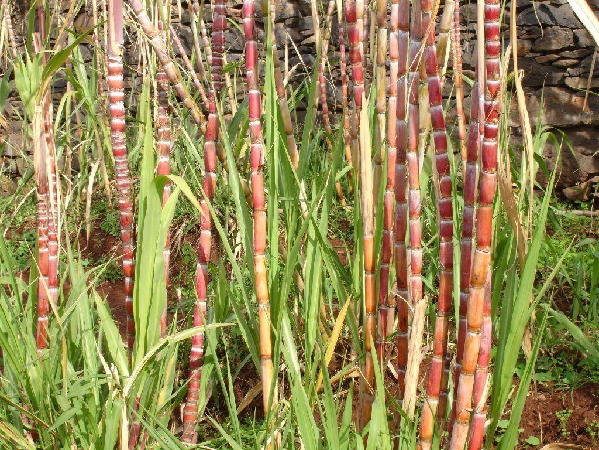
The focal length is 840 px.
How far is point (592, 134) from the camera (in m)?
3.909
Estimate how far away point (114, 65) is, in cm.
182.6
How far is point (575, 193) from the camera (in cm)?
394.0
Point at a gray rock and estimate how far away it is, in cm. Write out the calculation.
Position in the image: (548, 16)
Edge pixels: (519, 15), (579, 20)
Apparent span = √((579 - 519)² + (20 - 15)²) = 60 px
Actual span ≈ 28.0 cm
Distance = focal length · actual span / apparent span = 840 · 28.0 / 60 = 392.0 cm
